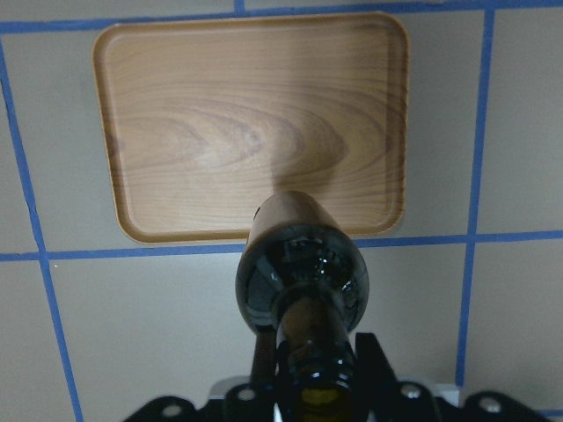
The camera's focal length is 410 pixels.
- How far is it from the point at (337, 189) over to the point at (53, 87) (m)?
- That's roughly 0.307 m.
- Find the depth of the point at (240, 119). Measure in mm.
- Roughly 416 mm.
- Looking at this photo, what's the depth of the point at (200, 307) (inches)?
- The point at (200, 307) sits about 18.7 in away.
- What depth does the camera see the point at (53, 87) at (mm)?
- The depth is 408 mm.
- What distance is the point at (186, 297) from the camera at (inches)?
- 18.6 in.
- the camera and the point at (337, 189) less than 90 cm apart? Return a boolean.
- true
